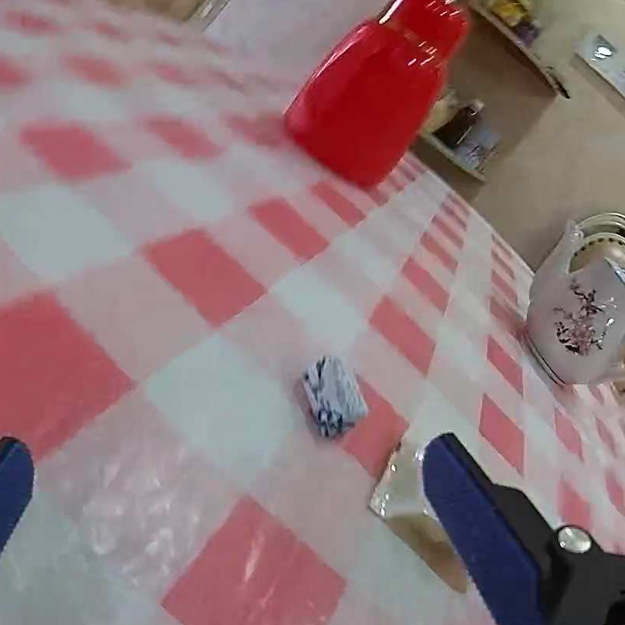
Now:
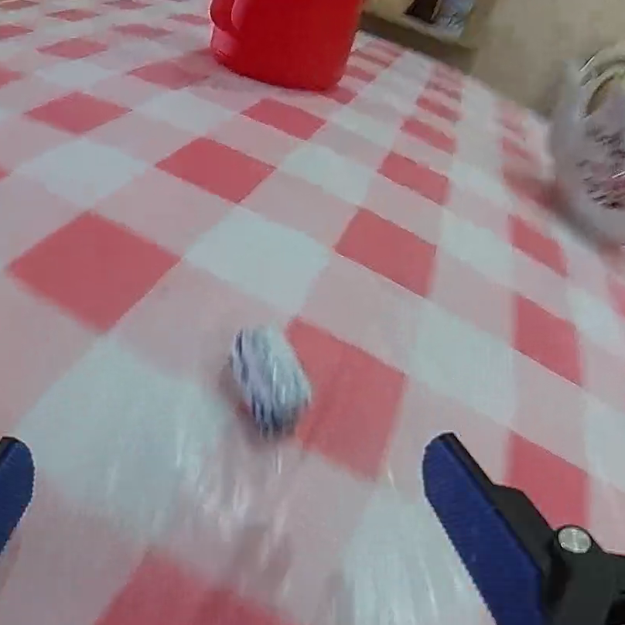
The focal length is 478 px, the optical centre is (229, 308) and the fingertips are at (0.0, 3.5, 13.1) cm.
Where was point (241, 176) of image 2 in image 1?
[304, 241]
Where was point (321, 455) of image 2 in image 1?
[356, 462]
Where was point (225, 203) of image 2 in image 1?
[295, 259]
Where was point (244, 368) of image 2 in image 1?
[320, 380]
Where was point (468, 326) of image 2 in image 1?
[451, 408]
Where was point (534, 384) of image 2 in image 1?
[491, 463]
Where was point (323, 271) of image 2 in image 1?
[359, 335]
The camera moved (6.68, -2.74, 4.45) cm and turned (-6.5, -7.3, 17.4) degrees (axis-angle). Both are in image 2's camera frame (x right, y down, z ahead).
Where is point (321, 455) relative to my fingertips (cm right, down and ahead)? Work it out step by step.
Same point in image 1: (356, 462)
Lens distortion: small
Corrected for the turn = (356, 462) rotated by (6.5, 7.3, -17.4) degrees = (453, 356)
Parallax in x = 453 - 321 = 132 px
Pixels from centre = 453 - 229 = 224 px
Depth = (focal length * move right - pixels from centre * move ahead) / parallax = (478 * 6.68 - 224 * 4.45) / 132 = (3193.04 - 996.8) / 132 = 2196.24 / 132 = 16.6 cm
Right of the camera ~ 3.3 cm
Down from the camera ~ 5.3 cm
Offset = (right, down, depth) - fingertips = (3.3, 5.3, 16.6) - (0.0, 3.5, 13.1) = (3.3, 1.8, 3.5) cm
Is that point where the fingertips would close? no
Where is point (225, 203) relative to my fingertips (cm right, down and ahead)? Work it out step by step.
Same point in image 1: (295, 259)
Lens distortion: small
Corrected for the turn = (295, 259) rotated by (6.5, 7.3, -17.4) degrees = (333, 174)
Parallax in x = 333 - 225 = 108 px
Pixels from centre = 333 - 229 = 104 px
Depth = (focal length * move right - pixels from centre * move ahead) / parallax = (478 * 6.68 - 104 * 4.45) / 108 = (3193.04 - 462.8) / 108 = 2730.24 / 108 = 25.3 cm
Right of the camera = (x - centre x) * depth / focal length = (225 - 229) * 25.3 / 478 = -0.2 cm
Down from the camera = (y - centre y) * depth / focal length = (203 - 308) * 25.3 / 478 = -5.6 cm
Offset = (right, down, depth) - fingertips = (-0.2, -5.6, 25.3) - (0.0, 3.5, 13.1) = (-0.2, -9.1, 12.2) cm
Is that point where the fingertips would close? no
